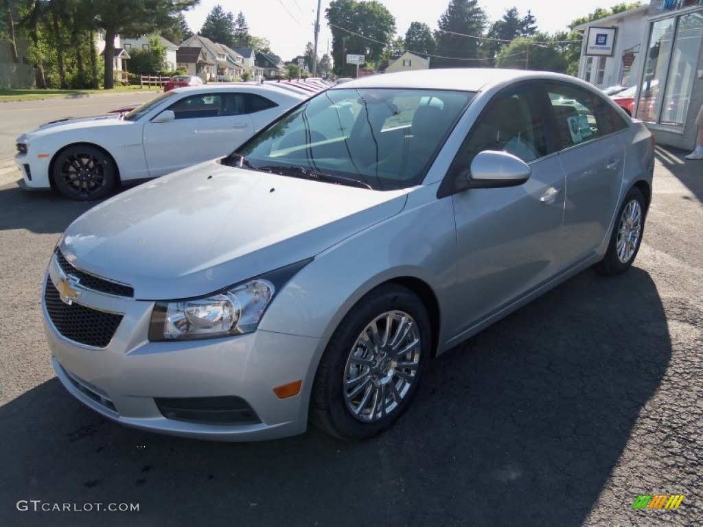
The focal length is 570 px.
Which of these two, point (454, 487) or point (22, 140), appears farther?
point (22, 140)

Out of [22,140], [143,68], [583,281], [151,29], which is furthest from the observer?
[143,68]

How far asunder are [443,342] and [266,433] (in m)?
1.13

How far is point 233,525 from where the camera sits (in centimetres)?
225

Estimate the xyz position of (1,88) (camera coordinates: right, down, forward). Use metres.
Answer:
(-25.24, -12.63, 41.03)

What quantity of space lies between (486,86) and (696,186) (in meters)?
6.86

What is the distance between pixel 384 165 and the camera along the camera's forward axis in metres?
3.17

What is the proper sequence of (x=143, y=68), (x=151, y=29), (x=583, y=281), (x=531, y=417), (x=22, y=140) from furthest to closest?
(x=143, y=68) → (x=151, y=29) → (x=22, y=140) → (x=583, y=281) → (x=531, y=417)

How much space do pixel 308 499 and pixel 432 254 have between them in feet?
4.11

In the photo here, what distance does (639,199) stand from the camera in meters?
4.80

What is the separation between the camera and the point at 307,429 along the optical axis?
113 inches

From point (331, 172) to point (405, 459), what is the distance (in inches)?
61.8

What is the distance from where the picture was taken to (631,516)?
2328mm

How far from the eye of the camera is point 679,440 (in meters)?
2.79

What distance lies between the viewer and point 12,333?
3.77 meters

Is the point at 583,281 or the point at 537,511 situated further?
the point at 583,281

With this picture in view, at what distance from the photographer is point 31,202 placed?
24.5 feet

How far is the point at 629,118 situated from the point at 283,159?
10.1 feet

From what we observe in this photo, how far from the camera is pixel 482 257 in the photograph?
3100 mm

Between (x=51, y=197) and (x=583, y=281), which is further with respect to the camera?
(x=51, y=197)

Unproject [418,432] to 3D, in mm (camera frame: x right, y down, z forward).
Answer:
(335, 846, 2848)

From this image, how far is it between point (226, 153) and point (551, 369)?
20.5 ft

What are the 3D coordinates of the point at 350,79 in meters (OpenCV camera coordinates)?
(-0.01, -1.45, 4.49)
